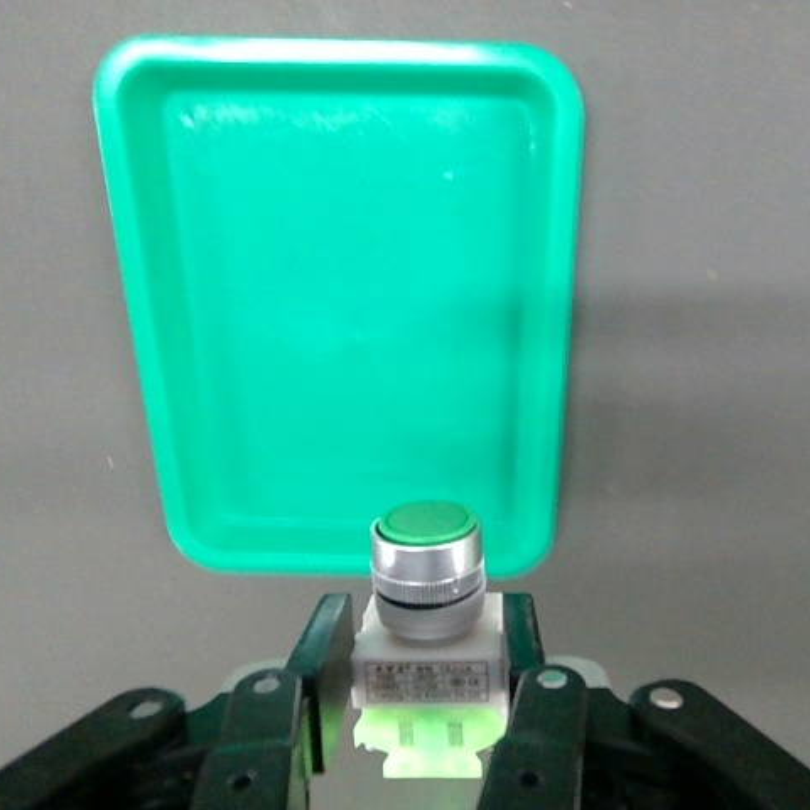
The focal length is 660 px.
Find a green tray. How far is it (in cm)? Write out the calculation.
Position in the image: (346, 215)
Opposite edges: (329, 573), (339, 41)
Span in the image = sqrt((339 - 329)^2 + (573 - 41)^2) = 532 px
True span ≈ 33.1 cm
Depth = focal length * true span / span in the image = 660 * 33.1 / 532 = 41.1 cm
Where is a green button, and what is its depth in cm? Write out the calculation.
Position in the image: (436, 522)
Opposite edges: (377, 528), (476, 519)
Span in the image = sqrt((476 - 377)^2 + (528 - 519)^2) = 99 px
True span ≈ 2.5 cm
Depth = focal length * true span / span in the image = 660 * 2.5 / 99 = 16.7 cm
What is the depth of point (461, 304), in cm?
41.4
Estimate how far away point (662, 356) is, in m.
0.428
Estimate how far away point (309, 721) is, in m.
0.123
